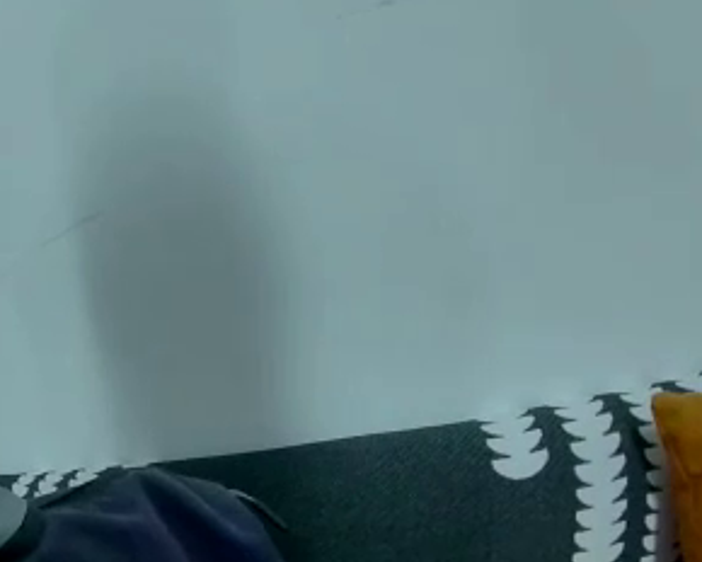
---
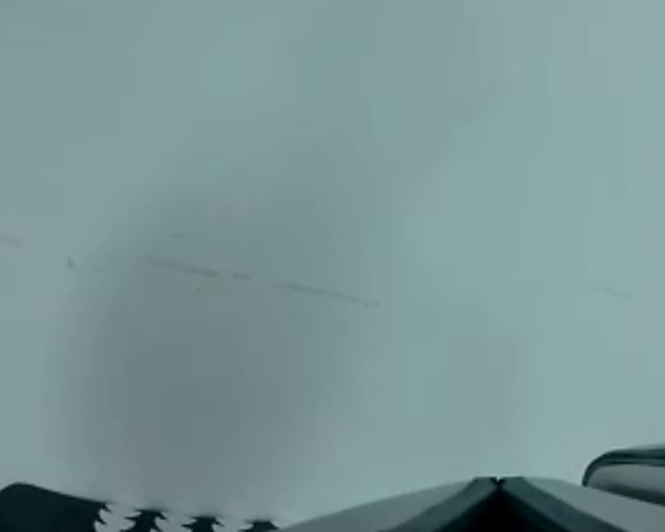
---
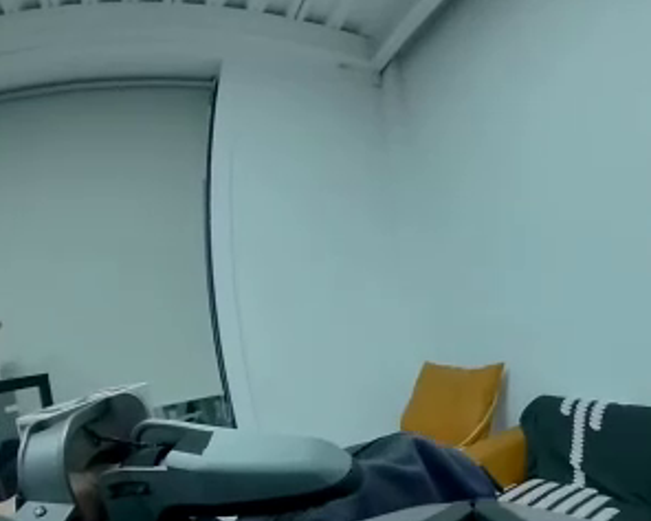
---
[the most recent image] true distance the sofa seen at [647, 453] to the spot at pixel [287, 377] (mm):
1620
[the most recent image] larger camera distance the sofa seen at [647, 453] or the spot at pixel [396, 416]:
spot at pixel [396, 416]
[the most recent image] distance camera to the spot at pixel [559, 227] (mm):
1028
